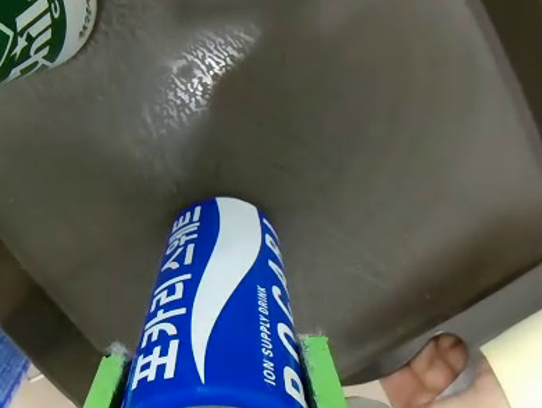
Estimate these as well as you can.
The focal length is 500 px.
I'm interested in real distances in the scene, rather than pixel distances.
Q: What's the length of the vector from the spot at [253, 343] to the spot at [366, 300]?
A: 152 millimeters
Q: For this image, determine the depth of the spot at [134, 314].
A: 254 millimeters
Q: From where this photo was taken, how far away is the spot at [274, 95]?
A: 216 millimeters
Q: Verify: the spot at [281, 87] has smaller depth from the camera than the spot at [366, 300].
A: Yes
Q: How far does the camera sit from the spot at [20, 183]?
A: 222 millimeters
